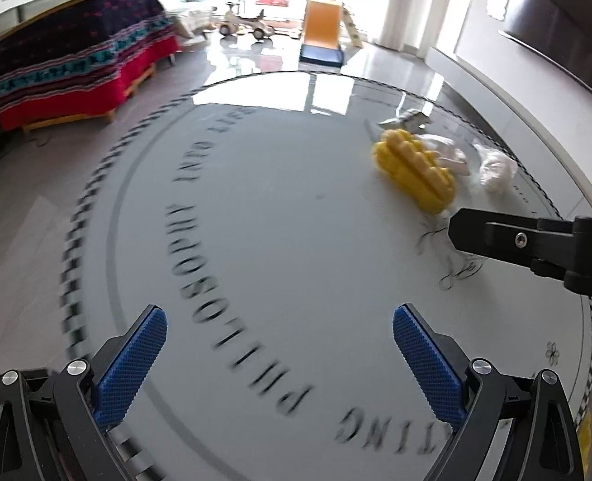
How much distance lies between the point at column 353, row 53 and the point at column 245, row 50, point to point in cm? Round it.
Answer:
106
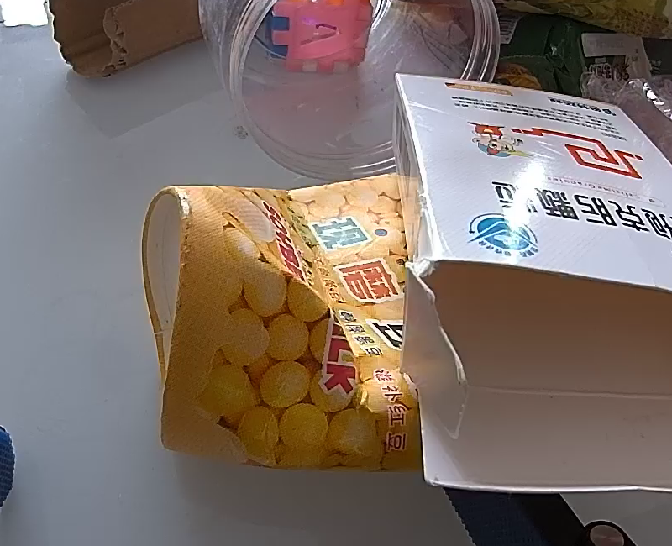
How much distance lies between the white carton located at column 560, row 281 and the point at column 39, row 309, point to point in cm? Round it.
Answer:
12
